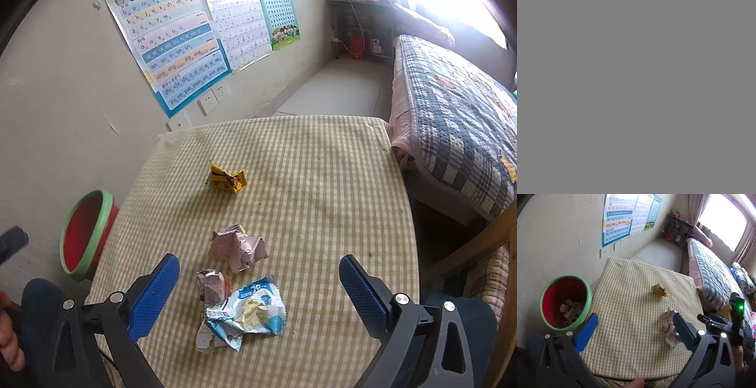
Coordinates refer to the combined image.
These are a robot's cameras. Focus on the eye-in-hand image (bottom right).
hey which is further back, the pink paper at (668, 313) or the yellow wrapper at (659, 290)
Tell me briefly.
Probably the yellow wrapper.
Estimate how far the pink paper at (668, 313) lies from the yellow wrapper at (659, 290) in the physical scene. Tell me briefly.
approx 4 inches
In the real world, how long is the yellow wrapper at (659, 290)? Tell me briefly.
around 3 inches
